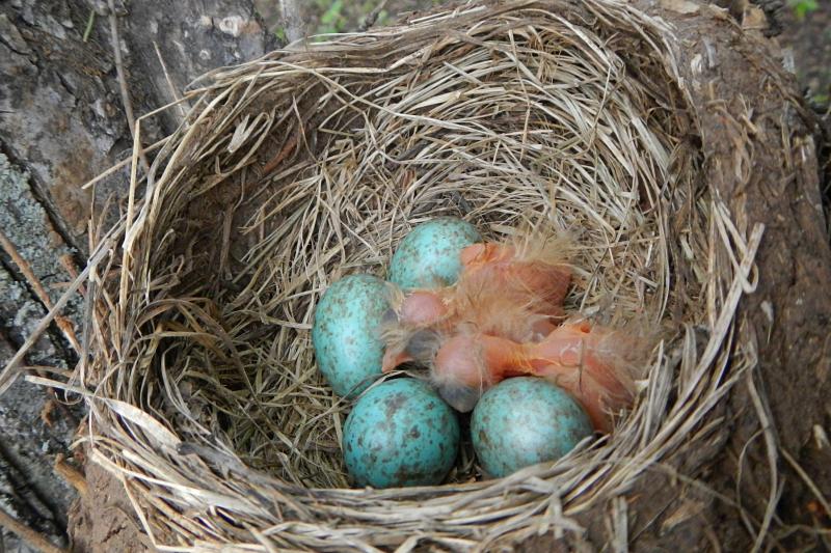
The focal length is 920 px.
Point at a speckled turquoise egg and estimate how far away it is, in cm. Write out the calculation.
Location: (350, 332)
Edges: (343, 394), (357, 275)
Size in pixels = √((357 - 343)² + (394 - 275)²) = 120 px
Actual size ≈ 2.9 cm
Depth = focal length · actual size / size in pixels = 920 · 2.9 / 120 = 22.2 cm
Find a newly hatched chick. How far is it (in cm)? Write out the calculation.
Location: (545, 358)
Edges: (431, 366), (635, 366)
Size in pixels = 635 - 431 = 204 px
Actual size ≈ 4.6 cm
Depth = focal length · actual size / size in pixels = 920 · 4.6 / 204 = 20.7 cm
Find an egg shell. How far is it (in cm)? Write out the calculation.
Location: (526, 424)
Edges: (472, 438), (583, 410)
Size in pixels = √((583 - 472)² + (438 - 410)²) = 114 px
Actual size ≈ 2.4 cm
Depth = focal length · actual size / size in pixels = 920 · 2.4 / 114 = 19.4 cm
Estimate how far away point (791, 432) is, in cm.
17.1
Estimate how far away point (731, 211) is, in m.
0.19
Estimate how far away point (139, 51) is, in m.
0.24
